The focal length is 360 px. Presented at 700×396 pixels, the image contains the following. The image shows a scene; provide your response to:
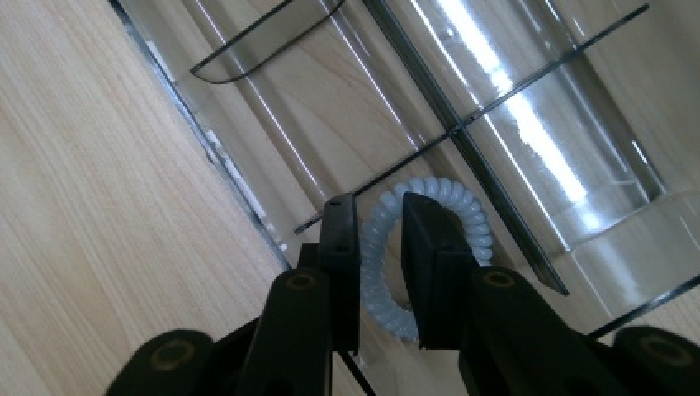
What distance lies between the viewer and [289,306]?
0.061 metres

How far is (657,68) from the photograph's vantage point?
0.123 meters

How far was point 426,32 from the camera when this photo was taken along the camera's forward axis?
127 millimetres

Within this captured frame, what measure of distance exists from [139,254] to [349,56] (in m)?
0.113

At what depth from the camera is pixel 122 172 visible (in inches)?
5.54

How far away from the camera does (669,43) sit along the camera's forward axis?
12.2 centimetres

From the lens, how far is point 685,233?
126mm

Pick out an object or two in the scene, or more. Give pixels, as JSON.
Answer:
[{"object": "pale spiral hair tie", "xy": [449, 202]}]

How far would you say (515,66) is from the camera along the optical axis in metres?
0.126

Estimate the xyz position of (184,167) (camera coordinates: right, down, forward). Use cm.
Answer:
(-6.4, -1.2, 13.8)

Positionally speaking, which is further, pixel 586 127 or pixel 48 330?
pixel 48 330

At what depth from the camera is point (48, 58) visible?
5.50 inches

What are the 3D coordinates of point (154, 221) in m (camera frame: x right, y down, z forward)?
(-0.077, 0.010, 0.141)

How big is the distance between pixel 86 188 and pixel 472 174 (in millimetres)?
150

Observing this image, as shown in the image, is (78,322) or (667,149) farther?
(78,322)

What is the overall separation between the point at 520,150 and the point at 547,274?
4.4 cm

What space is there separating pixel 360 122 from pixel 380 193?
0.088ft
